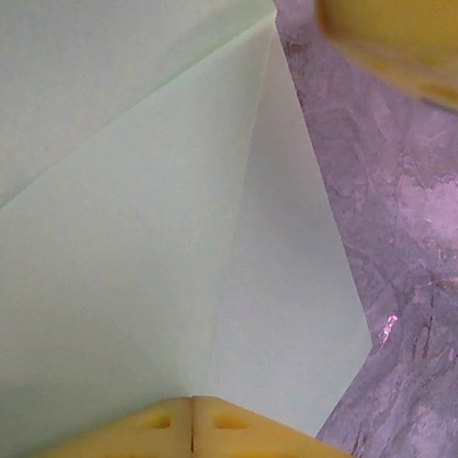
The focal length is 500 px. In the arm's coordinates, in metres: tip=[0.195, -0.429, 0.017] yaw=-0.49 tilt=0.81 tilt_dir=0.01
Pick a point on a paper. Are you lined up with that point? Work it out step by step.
Paper: pixel (50, 201)
Where the gripper would land if it went straight down: (177, 421)
Offset right in the picture ≈ -0.026 m
Offset up in the picture ≈ 0.043 m
Picture right, in the arm's axes = (cos(yaw), sin(yaw)) = (cos(-0.49), sin(-0.49)) = (0.882, -0.471)
Picture up, in the arm's axes = (-sin(yaw), cos(yaw)) = (0.471, 0.882)
Move = offset right × picture right + offset up × picture up = -0.026 × (0.882, -0.471) + 0.043 × (0.471, 0.882) = (-0.003, 0.050) m
New position = tip + move = (0.195, -0.429) + (-0.003, 0.050) = (0.192, -0.379) m
Length of the move = √((-0.003)² + 0.050²) = 0.050 m
Lined up (within 0.02 m)? 0.050 ≥ 0.02, so no
